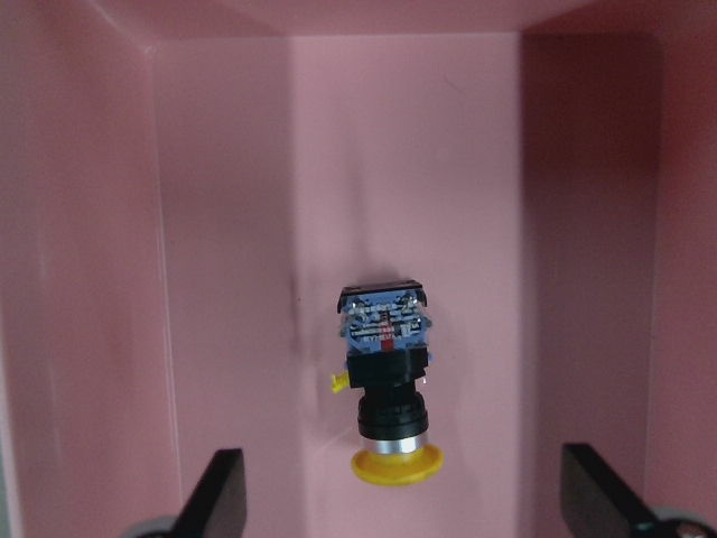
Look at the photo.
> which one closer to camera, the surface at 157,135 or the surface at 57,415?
the surface at 57,415
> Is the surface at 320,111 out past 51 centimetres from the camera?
no
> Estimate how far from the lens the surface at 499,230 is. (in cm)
22.9 centimetres
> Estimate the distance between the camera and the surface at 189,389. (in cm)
23.2 centimetres
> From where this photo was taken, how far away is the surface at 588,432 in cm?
24.0 centimetres
